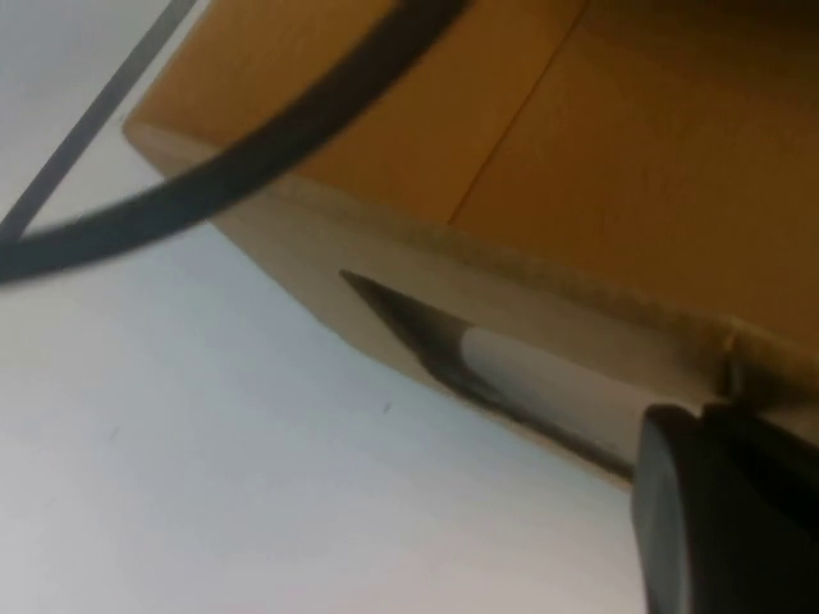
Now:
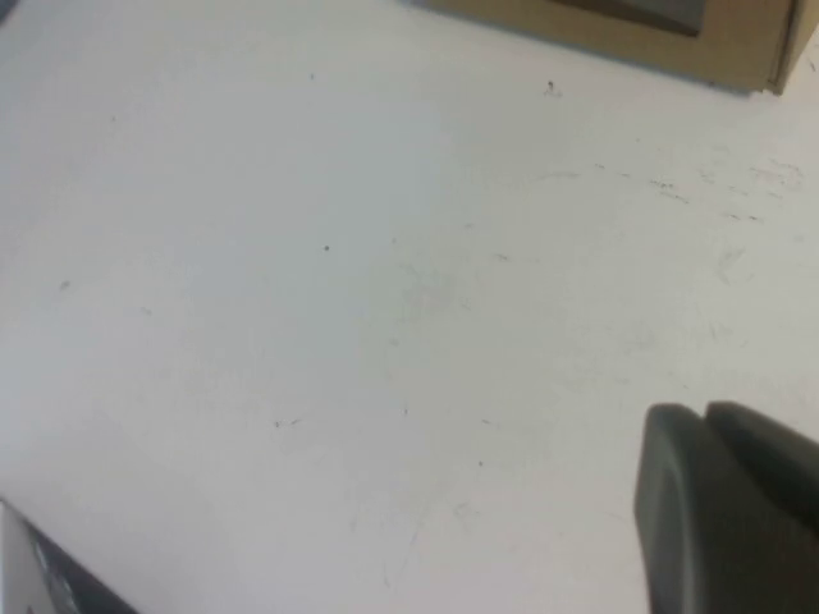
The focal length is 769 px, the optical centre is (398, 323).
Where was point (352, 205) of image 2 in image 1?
out of view
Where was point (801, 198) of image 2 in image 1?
out of view
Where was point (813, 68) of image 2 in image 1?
out of view
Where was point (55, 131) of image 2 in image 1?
[52, 441]
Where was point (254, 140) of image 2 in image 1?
[303, 506]
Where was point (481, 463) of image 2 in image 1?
out of view
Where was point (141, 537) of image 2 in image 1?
out of view
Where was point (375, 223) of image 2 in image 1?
out of view
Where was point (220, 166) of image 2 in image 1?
[254, 546]
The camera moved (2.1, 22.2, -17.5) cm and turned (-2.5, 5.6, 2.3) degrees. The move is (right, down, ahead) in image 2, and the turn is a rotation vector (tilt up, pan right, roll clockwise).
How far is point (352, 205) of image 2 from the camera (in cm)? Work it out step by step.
In image 1: out of view, so can't triangulate
Depth by eye: about 53.6 cm
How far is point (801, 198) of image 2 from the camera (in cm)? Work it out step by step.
In image 1: out of view, so can't triangulate
Depth by eye: about 45.9 cm
